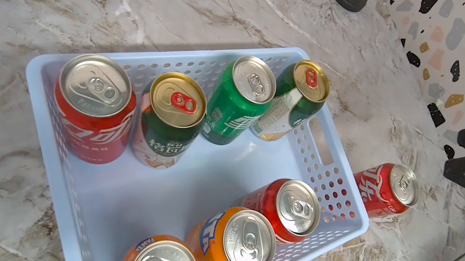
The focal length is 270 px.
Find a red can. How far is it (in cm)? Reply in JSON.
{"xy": [386, 184], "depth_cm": 34.9}
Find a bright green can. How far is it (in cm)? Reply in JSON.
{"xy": [244, 93], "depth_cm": 28.5}
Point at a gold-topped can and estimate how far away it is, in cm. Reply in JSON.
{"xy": [303, 81], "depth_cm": 32.3}
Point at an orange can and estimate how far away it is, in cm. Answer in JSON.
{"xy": [230, 243], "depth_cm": 23.8}
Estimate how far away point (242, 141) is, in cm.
40.2
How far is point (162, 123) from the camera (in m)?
0.243
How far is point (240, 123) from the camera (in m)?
0.319
